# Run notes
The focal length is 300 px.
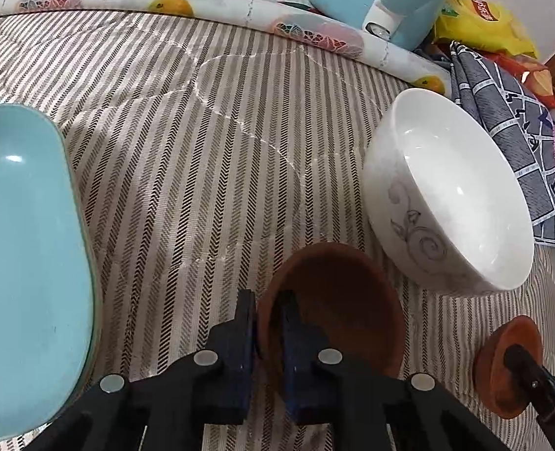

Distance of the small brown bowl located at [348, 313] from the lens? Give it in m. The distance from the camera to the small brown bowl located at [348, 313] is 0.135 m.
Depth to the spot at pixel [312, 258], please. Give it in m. The camera's distance to the spot at pixel [312, 258] comes out to 0.118 m.
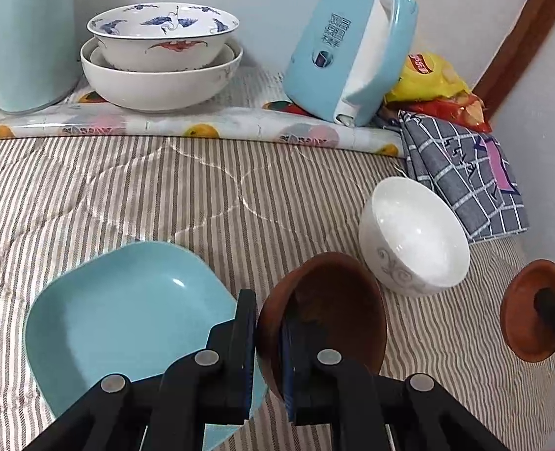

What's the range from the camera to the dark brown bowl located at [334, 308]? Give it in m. The range from the camera to the dark brown bowl located at [334, 308] is 0.138 m.
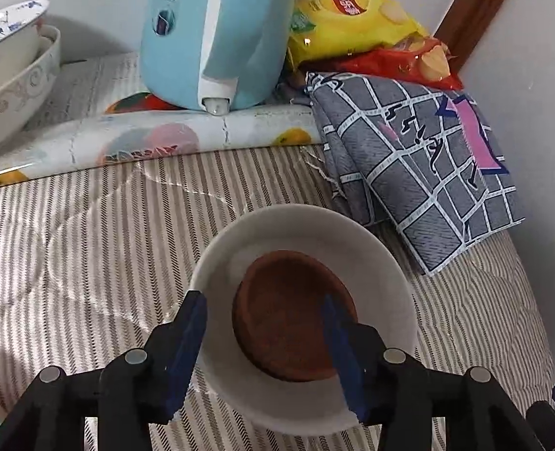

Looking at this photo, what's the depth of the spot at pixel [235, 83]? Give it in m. From the lens, the spot at pixel [235, 83] is about 0.232 m away.
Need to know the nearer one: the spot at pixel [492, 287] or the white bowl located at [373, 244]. Between the spot at pixel [492, 287] and the white bowl located at [373, 244], the one more in the foreground is the white bowl located at [373, 244].
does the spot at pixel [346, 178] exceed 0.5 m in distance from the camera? No.
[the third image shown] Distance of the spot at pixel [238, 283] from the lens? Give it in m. The camera is separated from the spot at pixel [238, 283] by 0.158 m.
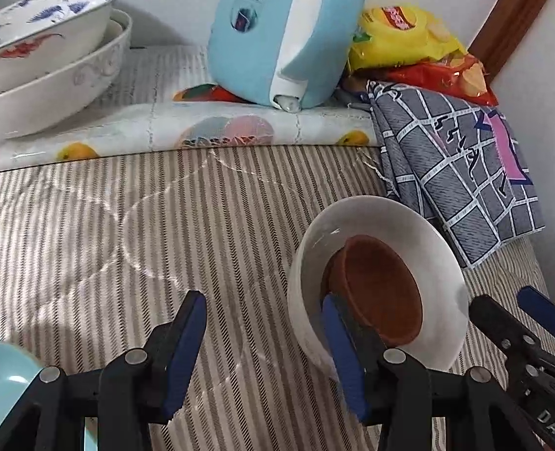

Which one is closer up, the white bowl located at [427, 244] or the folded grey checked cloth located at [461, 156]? Comparing the white bowl located at [427, 244] with the folded grey checked cloth located at [461, 156], the nearer to the camera is the white bowl.
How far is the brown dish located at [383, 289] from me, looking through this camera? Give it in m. The brown dish located at [383, 289] is at a depth of 0.175 m.
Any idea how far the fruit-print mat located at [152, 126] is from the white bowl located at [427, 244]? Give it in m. Measured point to point, the fruit-print mat located at [152, 126] and the white bowl located at [427, 244] are 0.220 m apart.
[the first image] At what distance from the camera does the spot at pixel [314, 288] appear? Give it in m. The depth of the spot at pixel [314, 288] is 0.134 m.
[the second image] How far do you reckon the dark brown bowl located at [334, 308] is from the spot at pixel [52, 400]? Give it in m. In the real scene, the dark brown bowl located at [334, 308] and the spot at pixel [52, 400] are separated by 0.169 m, point to point.
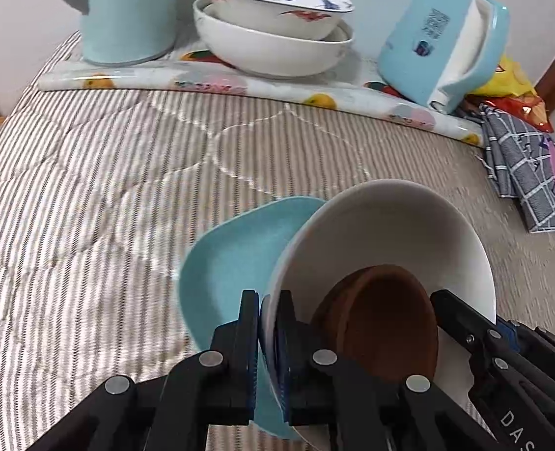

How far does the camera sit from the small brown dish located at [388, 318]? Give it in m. The small brown dish located at [388, 318] has a depth from the camera of 0.133 m.
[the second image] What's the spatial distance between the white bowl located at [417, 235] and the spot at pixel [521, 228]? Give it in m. The white bowl located at [417, 235] and the spot at pixel [521, 228] are 0.281 m apart.
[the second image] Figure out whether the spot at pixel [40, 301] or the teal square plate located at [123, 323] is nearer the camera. Measured from the camera, the closer of the teal square plate located at [123, 323] and the spot at pixel [40, 301] is the spot at pixel [40, 301].
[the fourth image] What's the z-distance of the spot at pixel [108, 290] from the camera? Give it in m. The spot at pixel [108, 290] lies at roughly 0.170 m from the camera.
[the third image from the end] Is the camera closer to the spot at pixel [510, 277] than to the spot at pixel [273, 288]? No.
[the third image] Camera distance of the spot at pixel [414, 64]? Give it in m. The camera is separated from the spot at pixel [414, 64] by 0.283 m.
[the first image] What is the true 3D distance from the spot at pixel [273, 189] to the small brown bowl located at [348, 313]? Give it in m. The direct distance between the spot at pixel [273, 189] and the small brown bowl located at [348, 313] works out to 0.074 m.
